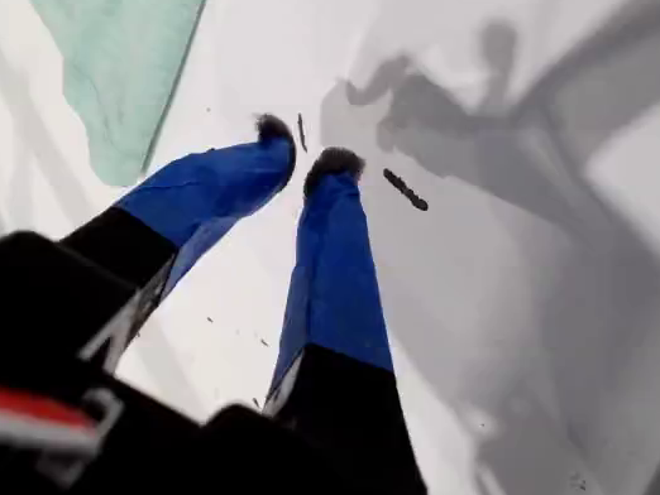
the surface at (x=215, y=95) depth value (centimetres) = 23.4
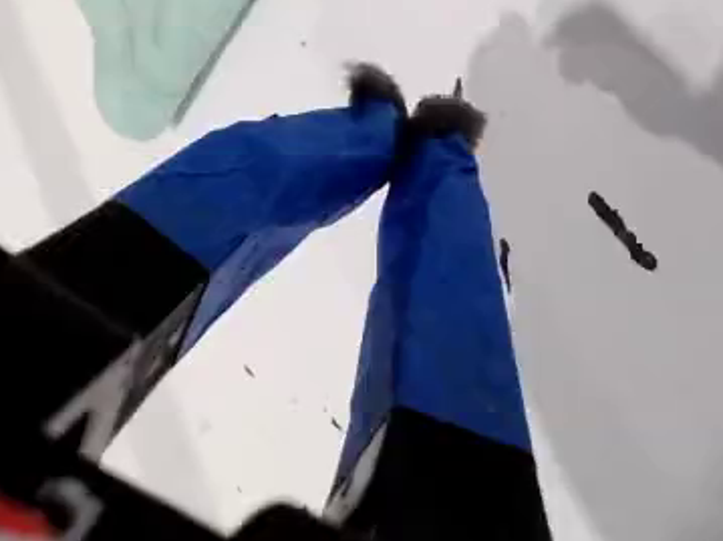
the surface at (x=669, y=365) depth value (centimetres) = 17.7
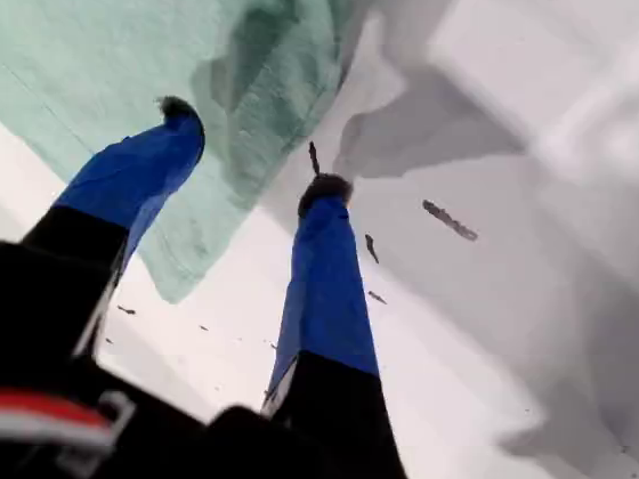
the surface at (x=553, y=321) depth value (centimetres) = 16.6
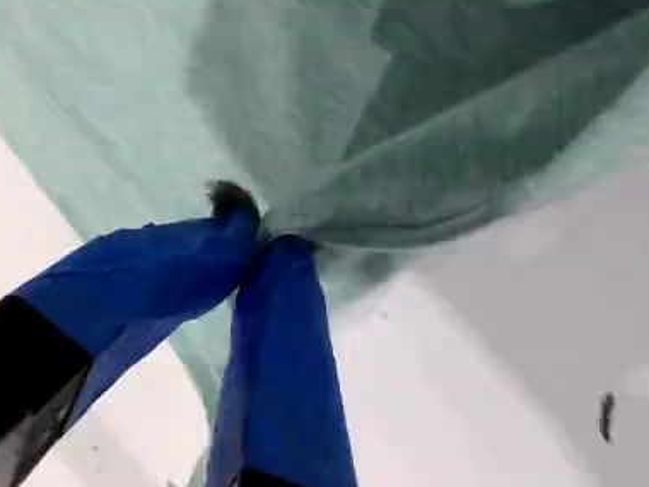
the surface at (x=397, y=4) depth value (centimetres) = 18.9
